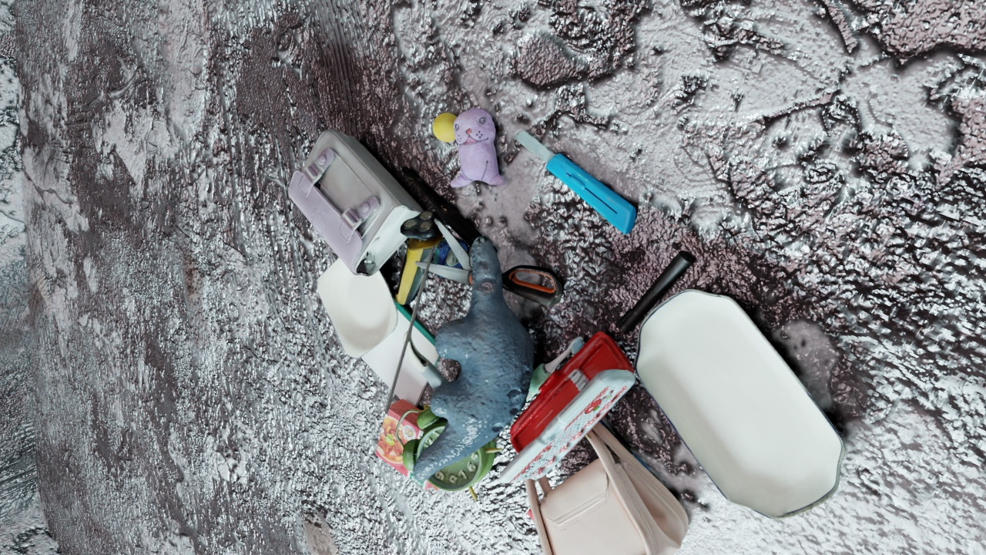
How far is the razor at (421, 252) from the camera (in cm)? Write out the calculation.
Edge pixels: (421, 213), (413, 300)
True size across the line of sight ≈ 13.4 cm
Size in the image = √((421 - 413)² + (300 - 213)²) = 87 px
Focal length ≈ 710 px
Distance = focal length · true size / size in the image = 710 · 13.4 / 87 = 109.4 cm
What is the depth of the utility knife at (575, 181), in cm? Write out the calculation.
Edge pixels: (516, 134), (633, 225)
True size across the line of sight ≈ 18.6 cm
Size in the image = √((633 - 516)² + (225 - 134)²) = 148 px
Distance = focal length · true size / size in the image = 710 · 18.6 / 148 = 89.2 cm
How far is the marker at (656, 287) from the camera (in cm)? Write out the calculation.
Edge pixels: (690, 253), (619, 331)
True size across the line of sight ≈ 12.5 cm
Size in the image = √((690 - 619)² + (331 - 253)²) = 105 px
Distance = focal length · true size / size in the image = 710 · 12.5 / 105 = 84.5 cm
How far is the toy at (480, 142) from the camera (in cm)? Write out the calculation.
Edge pixels: (477, 108), (477, 181)
True size across the line of sight ≈ 10.0 cm
Size in the image = 181 - 108 = 73 px
Distance = focal length · true size / size in the image = 710 · 10.0 / 73 = 97.3 cm
